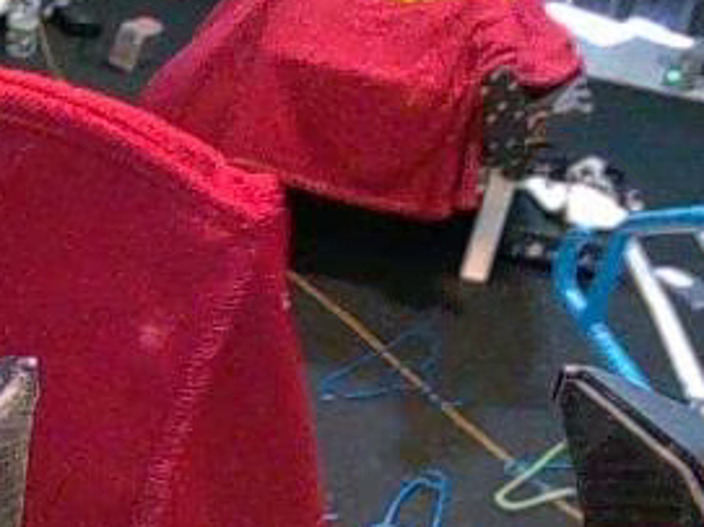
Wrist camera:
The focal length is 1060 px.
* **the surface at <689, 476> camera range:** 8.6 cm
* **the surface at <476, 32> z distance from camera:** 130.2 cm
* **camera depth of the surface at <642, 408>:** 9.8 cm
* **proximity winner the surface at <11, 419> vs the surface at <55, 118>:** the surface at <11, 419>
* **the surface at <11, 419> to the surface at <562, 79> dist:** 127.0 cm
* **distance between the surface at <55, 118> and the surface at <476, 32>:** 117.4 cm
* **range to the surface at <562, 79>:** 131.0 cm
